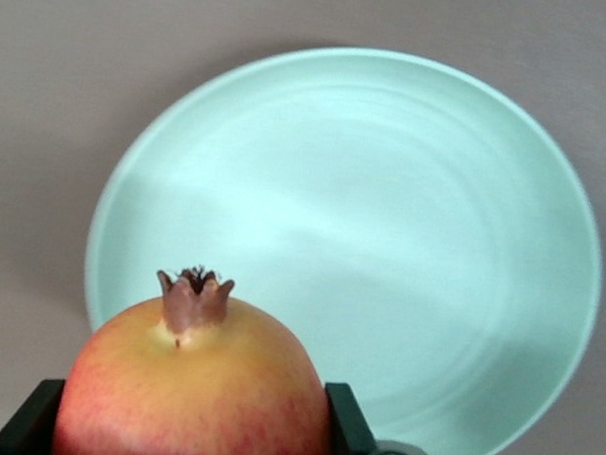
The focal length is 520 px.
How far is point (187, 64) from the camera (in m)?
0.232
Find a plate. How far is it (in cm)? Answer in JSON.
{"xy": [380, 200], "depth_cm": 23.9}
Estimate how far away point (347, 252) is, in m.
0.248
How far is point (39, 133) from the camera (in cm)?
24.8
